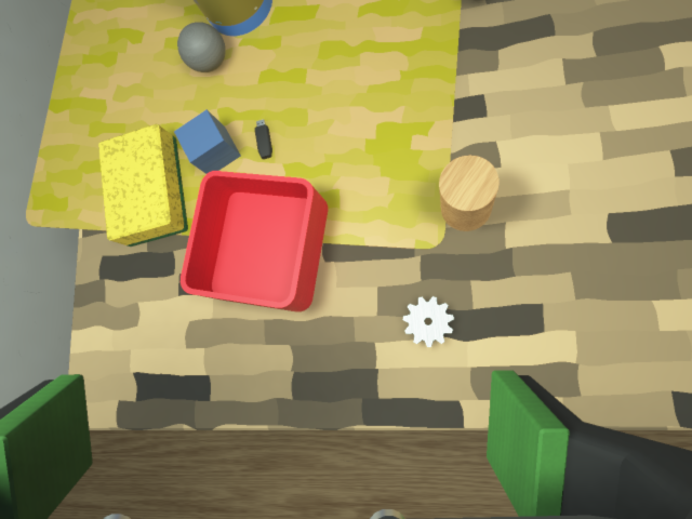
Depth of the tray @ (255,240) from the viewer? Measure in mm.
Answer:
about 410 mm
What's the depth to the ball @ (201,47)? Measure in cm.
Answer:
about 41.7 cm
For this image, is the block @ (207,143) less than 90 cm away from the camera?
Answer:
yes
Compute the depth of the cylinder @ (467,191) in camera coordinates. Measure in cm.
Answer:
about 32.0 cm
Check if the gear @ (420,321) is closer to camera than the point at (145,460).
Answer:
yes
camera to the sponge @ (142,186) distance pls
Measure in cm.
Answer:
about 41.2 cm
